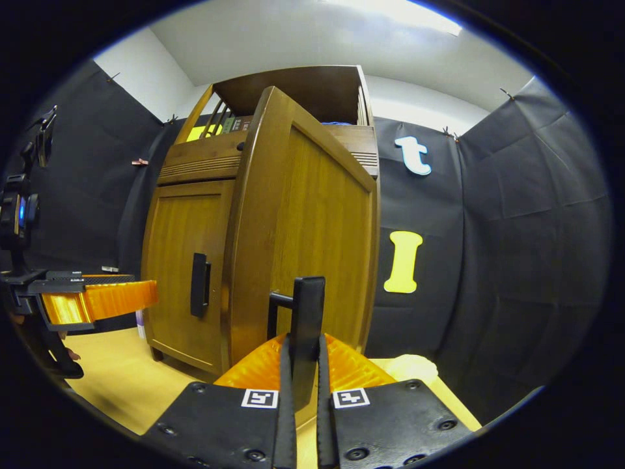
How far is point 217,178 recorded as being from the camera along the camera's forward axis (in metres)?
0.417

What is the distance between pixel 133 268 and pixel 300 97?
4.196ft

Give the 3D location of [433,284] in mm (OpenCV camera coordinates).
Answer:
(598, 274, 872)

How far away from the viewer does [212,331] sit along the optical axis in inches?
14.64

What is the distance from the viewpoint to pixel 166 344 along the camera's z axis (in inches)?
15.20

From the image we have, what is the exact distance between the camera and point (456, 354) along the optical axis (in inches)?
27.23

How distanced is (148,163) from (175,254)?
0.980m

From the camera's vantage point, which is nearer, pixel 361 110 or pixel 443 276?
pixel 361 110

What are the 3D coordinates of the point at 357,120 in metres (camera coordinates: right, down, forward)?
(0.200, -0.566, 0.772)

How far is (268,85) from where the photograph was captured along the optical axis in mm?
594

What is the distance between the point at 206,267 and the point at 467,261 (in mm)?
1076

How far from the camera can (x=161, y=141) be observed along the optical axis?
0.929 meters

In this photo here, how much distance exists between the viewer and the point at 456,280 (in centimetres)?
85.3

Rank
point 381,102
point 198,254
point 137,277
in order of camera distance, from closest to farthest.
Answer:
1. point 198,254
2. point 137,277
3. point 381,102

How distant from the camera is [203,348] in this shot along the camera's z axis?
1.215ft

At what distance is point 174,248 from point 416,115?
1757 mm

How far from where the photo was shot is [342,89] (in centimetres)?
59.9

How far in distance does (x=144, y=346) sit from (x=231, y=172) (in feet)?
2.449

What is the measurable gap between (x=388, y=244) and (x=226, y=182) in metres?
0.766

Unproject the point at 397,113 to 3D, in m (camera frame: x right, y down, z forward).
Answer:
(0.645, -1.028, 1.219)

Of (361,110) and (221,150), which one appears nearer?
(221,150)

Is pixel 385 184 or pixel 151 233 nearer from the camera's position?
pixel 151 233

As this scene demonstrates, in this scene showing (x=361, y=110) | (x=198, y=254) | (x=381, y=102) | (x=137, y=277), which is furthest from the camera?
(x=381, y=102)
